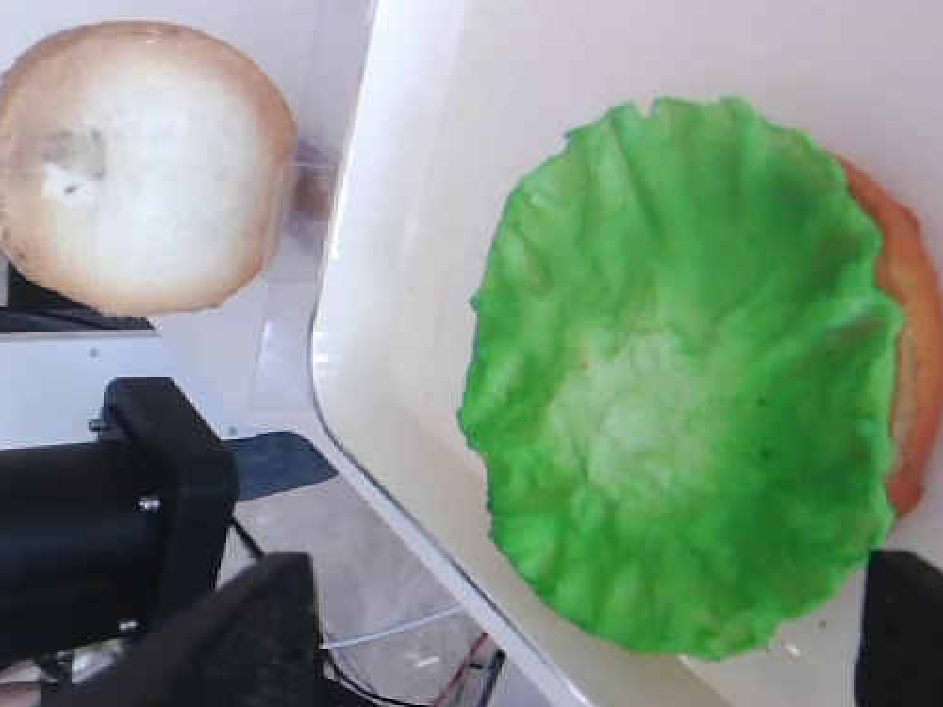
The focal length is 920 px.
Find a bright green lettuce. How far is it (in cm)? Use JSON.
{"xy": [674, 415], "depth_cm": 18.7}
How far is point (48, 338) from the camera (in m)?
0.890
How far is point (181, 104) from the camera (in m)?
0.286
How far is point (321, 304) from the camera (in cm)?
28.8
